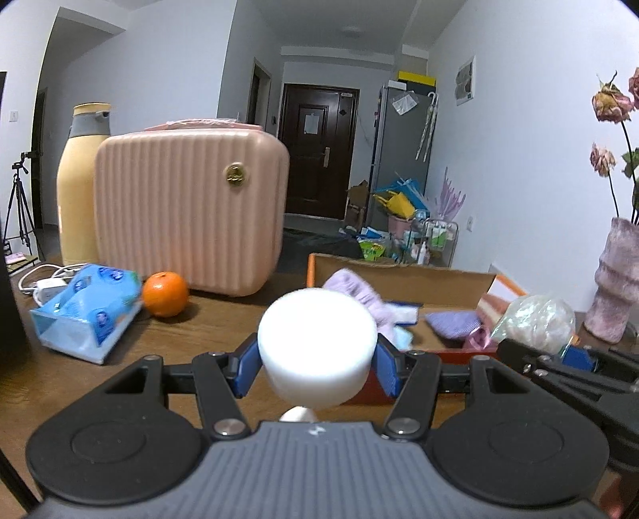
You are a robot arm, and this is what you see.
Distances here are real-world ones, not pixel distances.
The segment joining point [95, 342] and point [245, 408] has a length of seventeen centimetres.
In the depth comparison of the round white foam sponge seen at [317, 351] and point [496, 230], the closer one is the round white foam sponge seen at [317, 351].
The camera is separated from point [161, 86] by two hundred eighteen centimetres.
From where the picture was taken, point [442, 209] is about two hundred twenty-two centimetres away.
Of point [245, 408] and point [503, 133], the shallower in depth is point [245, 408].
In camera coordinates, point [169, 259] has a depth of forty centimetres.
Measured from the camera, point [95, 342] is twenty-three centimetres away.
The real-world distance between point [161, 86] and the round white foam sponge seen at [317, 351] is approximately three hundred ten centimetres.
